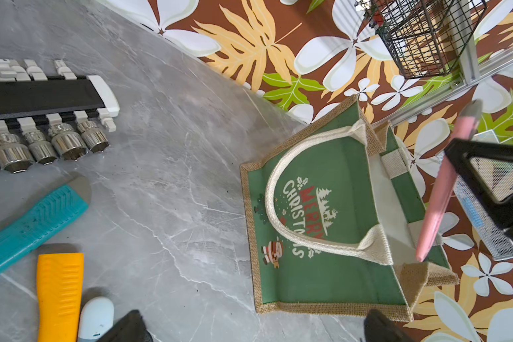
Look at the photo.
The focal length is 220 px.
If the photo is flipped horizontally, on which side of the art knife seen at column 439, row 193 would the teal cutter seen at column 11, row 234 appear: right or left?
right
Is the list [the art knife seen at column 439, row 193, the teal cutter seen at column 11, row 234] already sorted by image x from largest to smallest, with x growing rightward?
yes
